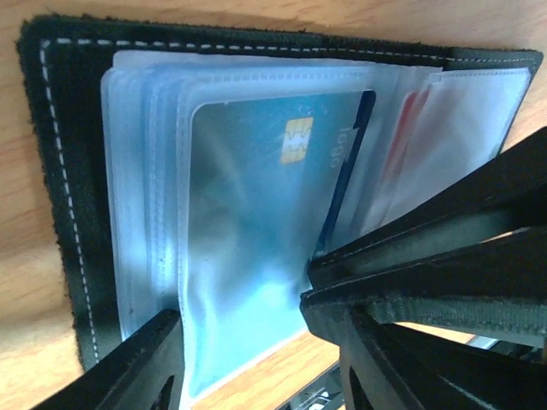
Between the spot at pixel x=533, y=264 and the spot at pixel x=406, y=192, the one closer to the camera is the spot at pixel x=533, y=264.
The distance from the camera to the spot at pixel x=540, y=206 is 8.5 cm.
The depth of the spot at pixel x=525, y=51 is 12.8 cm.
